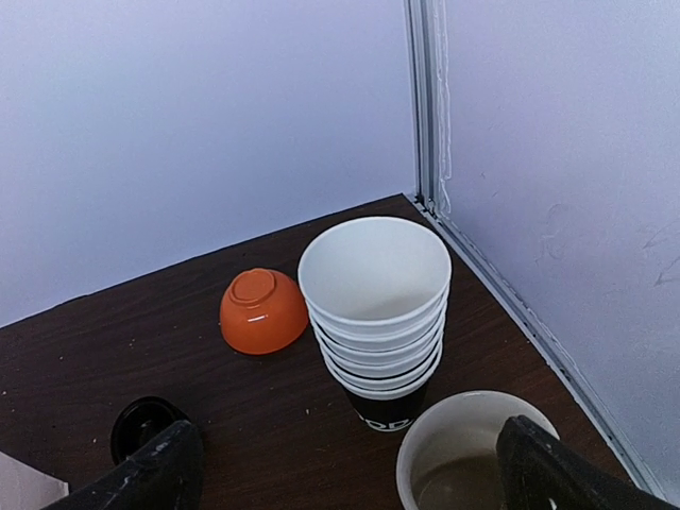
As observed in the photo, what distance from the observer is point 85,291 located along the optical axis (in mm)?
525

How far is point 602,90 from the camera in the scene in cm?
23.1

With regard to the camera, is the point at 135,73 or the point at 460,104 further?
the point at 460,104

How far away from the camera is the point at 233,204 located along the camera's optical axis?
53.6 centimetres

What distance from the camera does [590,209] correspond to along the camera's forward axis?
11.59 inches

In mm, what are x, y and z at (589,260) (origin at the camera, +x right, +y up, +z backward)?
(252, -9, -314)

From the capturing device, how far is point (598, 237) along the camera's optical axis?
292 mm

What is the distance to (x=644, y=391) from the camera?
0.255 m

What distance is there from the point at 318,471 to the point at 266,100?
453 mm

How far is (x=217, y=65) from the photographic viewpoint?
16.25 inches

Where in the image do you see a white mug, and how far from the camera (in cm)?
(469, 458), 23.3 cm

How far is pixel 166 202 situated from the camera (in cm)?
49.7

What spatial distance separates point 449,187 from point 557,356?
1.035 feet

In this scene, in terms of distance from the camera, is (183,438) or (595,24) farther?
(595,24)

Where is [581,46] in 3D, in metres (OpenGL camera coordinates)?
(0.207, 0.180, -0.232)

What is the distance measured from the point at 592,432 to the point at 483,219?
12.98 inches

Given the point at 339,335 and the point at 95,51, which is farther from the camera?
the point at 95,51

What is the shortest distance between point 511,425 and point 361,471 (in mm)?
245
